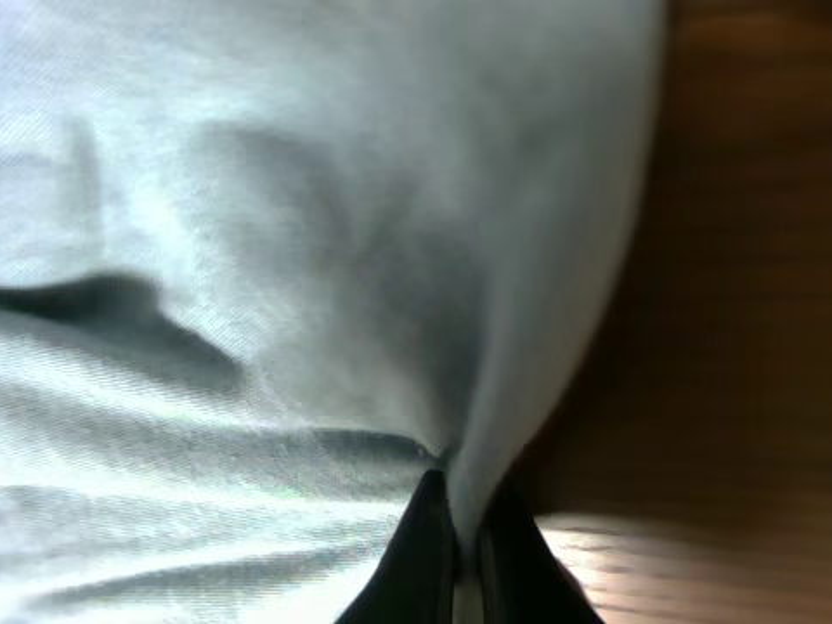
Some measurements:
Looking at this wrist-camera photo, should the end effector go up or down to be pointed right at the cloth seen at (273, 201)? Reply in plain English. -> Head up to aim at the cloth.
Tell me the sideways offset of the cloth relative to the end effector. Measure in cm. Round it. Reply in plain English. -> It comes to 3 cm left.
